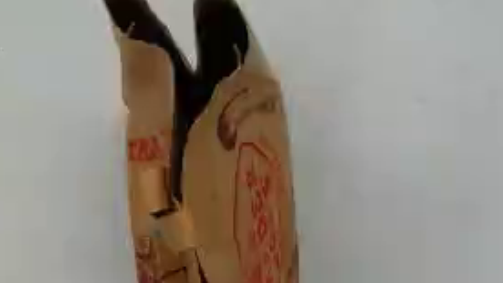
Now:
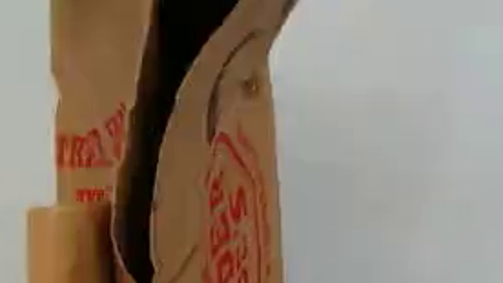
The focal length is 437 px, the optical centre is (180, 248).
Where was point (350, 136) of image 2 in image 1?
[380, 210]
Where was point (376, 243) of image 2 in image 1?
out of view
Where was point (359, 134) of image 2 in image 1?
[392, 207]
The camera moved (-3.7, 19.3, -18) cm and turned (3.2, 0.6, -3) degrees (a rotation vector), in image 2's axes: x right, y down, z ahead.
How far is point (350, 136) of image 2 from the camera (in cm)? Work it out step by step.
In image 1: (380, 210)
Lens distortion: small
With the camera's turn undone = (380, 210) rotated by (-3.2, -0.6, 3) degrees = (375, 245)
Shift in y = 245 − 136 = 109 px
Pixels from centre = 245 − 248 = -3 px
Depth = (focal length × move down − pixels from centre × move ahead) ÷ shift = (437 × 19.3 − (-3) × (-18)) ÷ 109 = (8434.1 − 54) ÷ 109 = 8380.1 ÷ 109 = 76.9 cm
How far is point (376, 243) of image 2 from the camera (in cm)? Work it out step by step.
In image 1: out of view, so can't triangulate
Estimated depth ≈ 79.4 cm
